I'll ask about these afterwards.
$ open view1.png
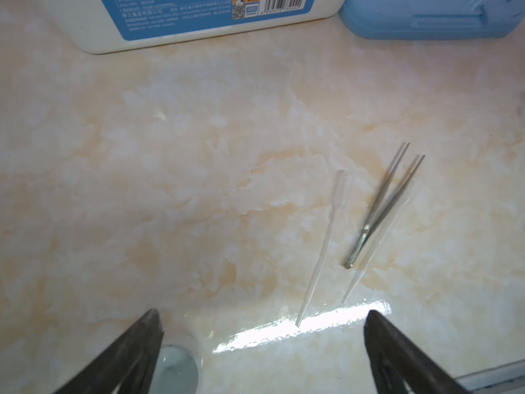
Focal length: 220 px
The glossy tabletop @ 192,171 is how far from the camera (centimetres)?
Around 20.4 centimeters.
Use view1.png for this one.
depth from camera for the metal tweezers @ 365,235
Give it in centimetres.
Around 21.4 centimeters.
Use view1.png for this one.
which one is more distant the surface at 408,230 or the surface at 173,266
The surface at 408,230.
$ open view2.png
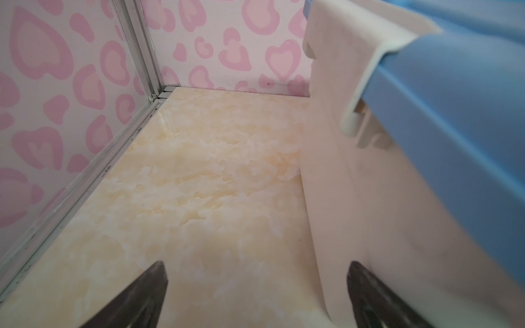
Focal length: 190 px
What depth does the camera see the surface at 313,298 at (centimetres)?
Around 16.9 centimeters.
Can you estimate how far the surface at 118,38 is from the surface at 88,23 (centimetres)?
Around 5.9 centimeters.
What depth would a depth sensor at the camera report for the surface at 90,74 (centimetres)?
Around 29.7 centimeters.
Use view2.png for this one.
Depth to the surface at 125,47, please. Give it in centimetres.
Around 36.0 centimeters.
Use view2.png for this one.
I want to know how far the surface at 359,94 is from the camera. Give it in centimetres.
Around 6.8 centimeters.
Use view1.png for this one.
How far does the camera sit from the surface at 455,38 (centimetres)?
Around 26.4 centimeters.
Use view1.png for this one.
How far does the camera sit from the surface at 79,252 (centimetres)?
Around 18.2 centimeters.
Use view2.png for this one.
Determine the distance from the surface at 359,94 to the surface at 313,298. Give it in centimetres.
Around 16.7 centimeters.
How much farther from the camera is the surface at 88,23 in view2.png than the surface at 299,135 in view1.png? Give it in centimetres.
6.3 centimeters.
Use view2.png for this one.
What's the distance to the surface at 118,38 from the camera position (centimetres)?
Around 34.4 centimeters.
